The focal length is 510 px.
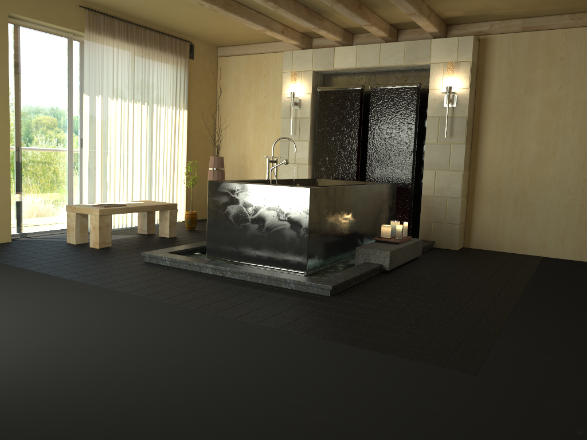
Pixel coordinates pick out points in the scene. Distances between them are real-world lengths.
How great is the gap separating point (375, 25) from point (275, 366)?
4558mm

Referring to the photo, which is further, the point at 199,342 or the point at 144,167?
the point at 144,167

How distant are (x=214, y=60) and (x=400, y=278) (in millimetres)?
4988

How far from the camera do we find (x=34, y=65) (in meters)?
5.51

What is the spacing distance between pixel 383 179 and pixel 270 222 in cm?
244

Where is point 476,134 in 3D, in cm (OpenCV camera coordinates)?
(216, -92, 602)

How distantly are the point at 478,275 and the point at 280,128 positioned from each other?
3.81m

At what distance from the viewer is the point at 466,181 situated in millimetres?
5989

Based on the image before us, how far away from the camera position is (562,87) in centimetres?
554

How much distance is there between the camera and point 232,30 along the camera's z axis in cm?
681

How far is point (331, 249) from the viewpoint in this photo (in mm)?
4553

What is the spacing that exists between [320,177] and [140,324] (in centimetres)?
420

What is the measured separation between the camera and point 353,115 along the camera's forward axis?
21.2ft

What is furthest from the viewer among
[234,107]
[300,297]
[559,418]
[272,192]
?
[234,107]

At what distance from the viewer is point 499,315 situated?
132 inches

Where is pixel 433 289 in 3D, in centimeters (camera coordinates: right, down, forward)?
(110, 61, 399)

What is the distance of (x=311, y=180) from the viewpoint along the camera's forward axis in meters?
6.17

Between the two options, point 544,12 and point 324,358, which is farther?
point 544,12

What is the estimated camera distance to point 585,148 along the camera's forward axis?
17.9ft

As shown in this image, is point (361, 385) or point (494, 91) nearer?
point (361, 385)

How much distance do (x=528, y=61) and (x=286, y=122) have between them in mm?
3027

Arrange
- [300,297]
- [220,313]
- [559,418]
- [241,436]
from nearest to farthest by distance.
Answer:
[241,436]
[559,418]
[220,313]
[300,297]

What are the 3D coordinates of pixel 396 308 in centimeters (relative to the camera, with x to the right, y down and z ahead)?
(69, 65, 342)
